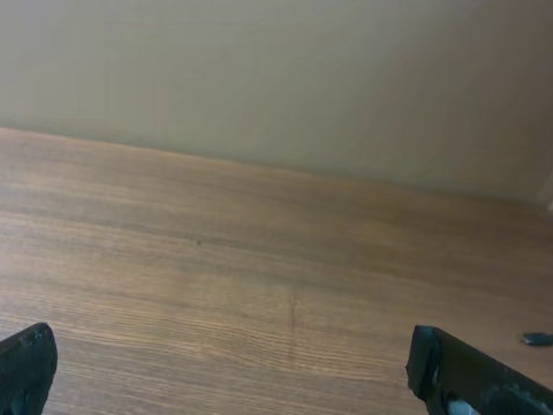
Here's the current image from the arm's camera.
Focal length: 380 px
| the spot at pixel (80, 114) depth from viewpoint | 58.4 cm. |
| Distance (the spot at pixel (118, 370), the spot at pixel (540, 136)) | 70.0 cm. |
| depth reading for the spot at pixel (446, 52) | 57.1 cm. |
